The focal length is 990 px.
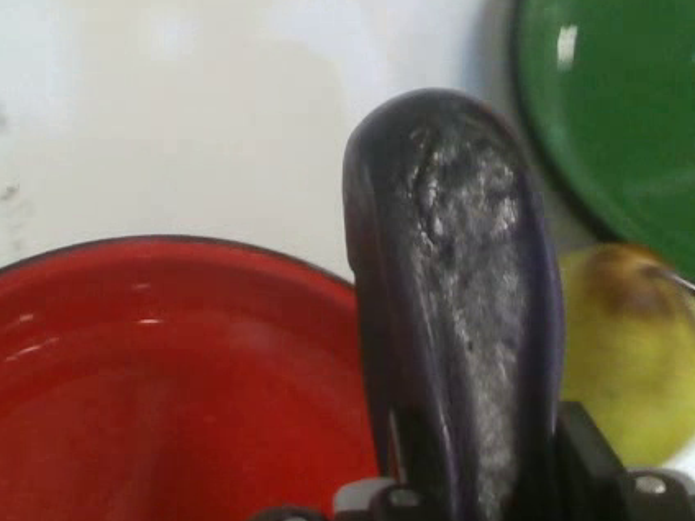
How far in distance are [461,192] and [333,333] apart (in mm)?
166

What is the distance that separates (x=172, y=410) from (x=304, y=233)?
87 millimetres

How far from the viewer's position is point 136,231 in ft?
1.229

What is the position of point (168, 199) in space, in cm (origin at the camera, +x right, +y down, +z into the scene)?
(-6.9, -2.4, 38.2)

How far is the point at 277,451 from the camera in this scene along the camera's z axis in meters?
0.344

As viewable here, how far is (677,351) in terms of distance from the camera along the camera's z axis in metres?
0.297

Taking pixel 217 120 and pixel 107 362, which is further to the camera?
pixel 217 120

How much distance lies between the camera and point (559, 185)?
377 mm

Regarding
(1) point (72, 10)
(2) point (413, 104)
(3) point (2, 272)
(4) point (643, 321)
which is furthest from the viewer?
(1) point (72, 10)

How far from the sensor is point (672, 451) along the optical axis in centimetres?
32.1

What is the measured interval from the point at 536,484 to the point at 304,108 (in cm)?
26.4

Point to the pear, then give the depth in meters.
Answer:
(636, 356), 0.296 meters

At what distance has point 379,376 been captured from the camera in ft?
0.594

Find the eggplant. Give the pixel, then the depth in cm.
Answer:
(454,299), 17.5 cm

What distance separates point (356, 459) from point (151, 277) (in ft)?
0.314

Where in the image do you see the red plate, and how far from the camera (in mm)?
(61,475), 332 mm

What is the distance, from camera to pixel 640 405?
12.09 inches

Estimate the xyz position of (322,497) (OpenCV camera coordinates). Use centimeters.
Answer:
(-0.9, 8.2, 33.9)

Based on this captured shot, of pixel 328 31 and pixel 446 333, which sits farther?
pixel 328 31

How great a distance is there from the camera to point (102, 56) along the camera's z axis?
403mm
